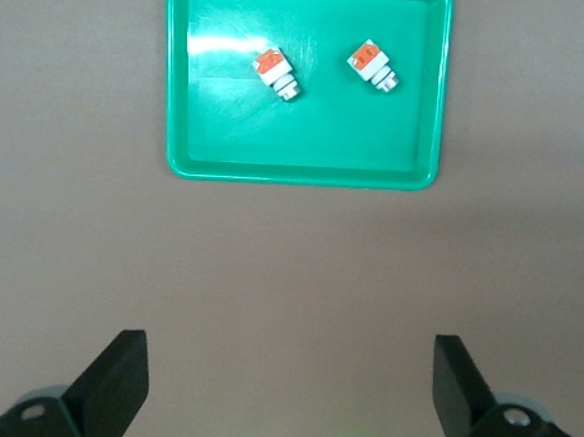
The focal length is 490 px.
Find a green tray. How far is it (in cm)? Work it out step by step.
Location: (347, 133)
Endpoints: (168, 71), (445, 85)
Apparent span = sqrt((445 - 168)^2 + (85 - 71)^2) = 277 px
Actual span ≈ 33.5 cm
Depth = focal length * actual span / apparent span = 490 * 33.5 / 277 = 59.3 cm
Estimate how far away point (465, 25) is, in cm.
59.9
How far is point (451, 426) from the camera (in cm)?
12.9
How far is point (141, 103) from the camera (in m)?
0.611
